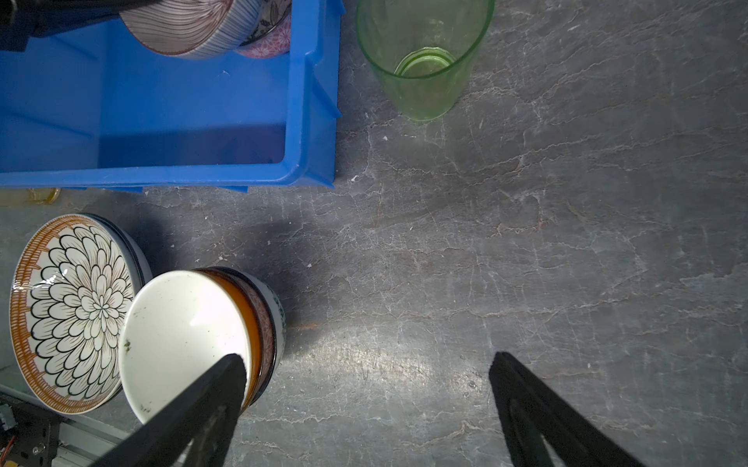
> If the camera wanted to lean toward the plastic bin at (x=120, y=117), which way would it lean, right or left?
Left.
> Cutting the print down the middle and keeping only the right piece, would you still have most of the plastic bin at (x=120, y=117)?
No.
